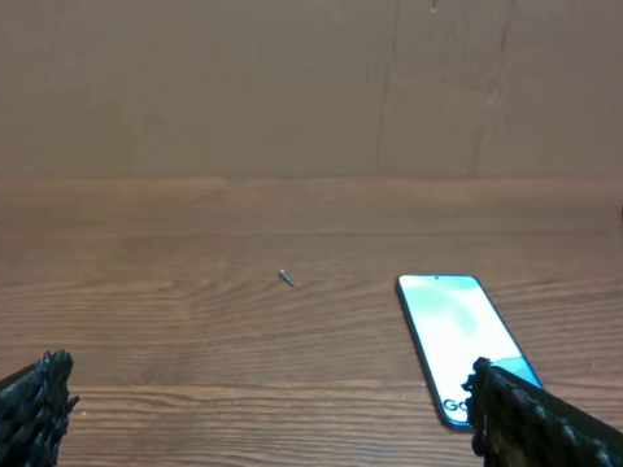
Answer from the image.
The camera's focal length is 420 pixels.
| the phone left/right from fingers | 147mm right |
